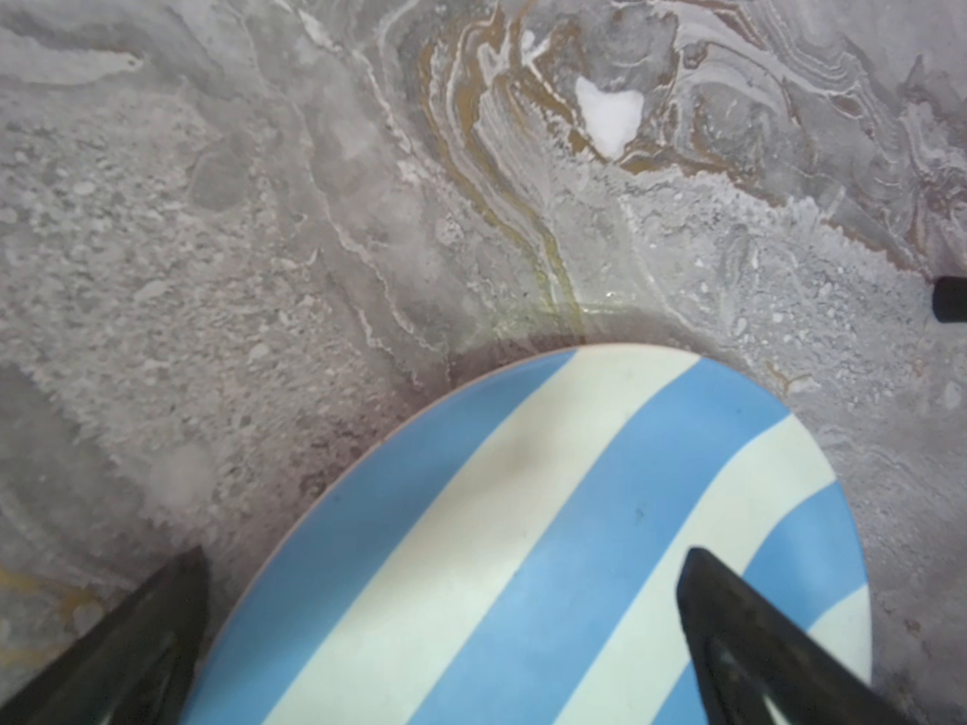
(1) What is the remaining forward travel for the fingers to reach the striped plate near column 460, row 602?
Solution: 8 mm
